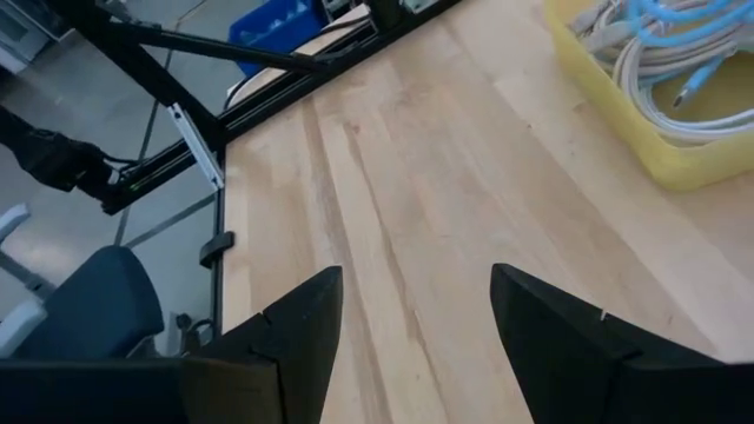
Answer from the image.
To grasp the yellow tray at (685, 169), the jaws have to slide right.
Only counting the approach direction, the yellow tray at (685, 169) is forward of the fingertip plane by 19.2 cm.
